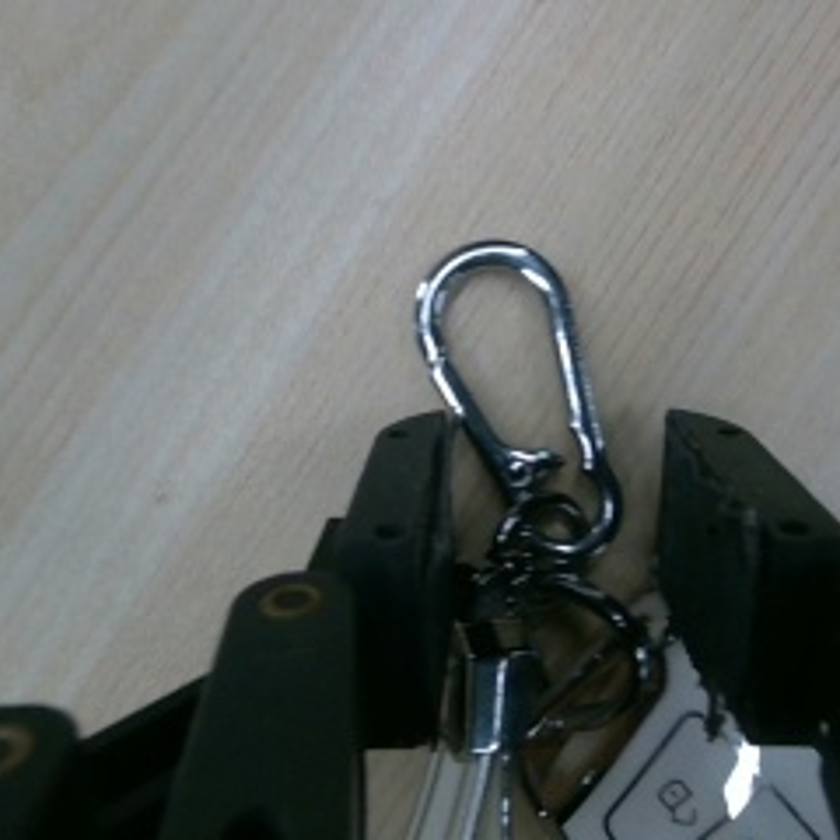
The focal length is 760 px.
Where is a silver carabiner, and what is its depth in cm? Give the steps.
Position in the image: (519, 467)
Edge pixels: (470, 248), (573, 557)
Apparent size = √((573 - 470)² + (557 - 248)²) = 326 px
Physical size ≈ 4.6 cm
Depth = focal length × physical size / apparent size = 760 × 4.6 / 326 = 10.7 cm
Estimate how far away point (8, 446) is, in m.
0.113
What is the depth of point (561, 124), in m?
0.110
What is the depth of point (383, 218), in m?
0.111
